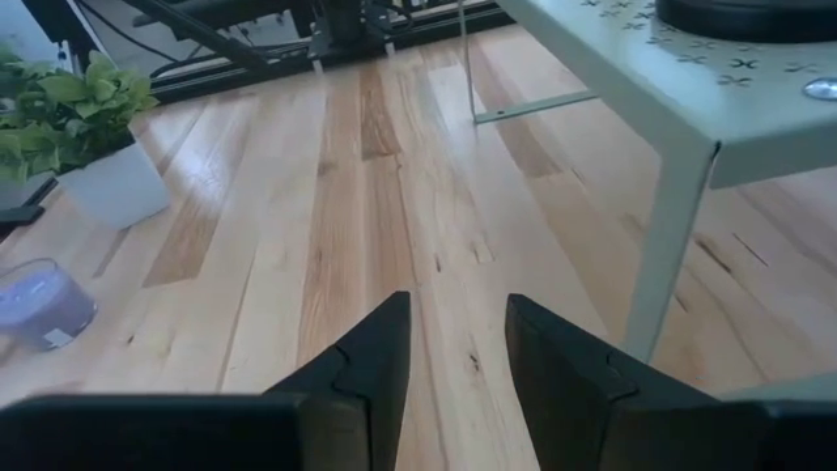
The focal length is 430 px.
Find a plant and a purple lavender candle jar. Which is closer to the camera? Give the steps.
Plant: pixel (68, 115), depth ~ 31.5 cm
Purple lavender candle jar: pixel (47, 309), depth ~ 28.3 cm
Comparison: 28.3 < 31.5
Closer: purple lavender candle jar
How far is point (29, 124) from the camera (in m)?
0.302
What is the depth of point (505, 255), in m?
0.286
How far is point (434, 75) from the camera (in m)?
0.535
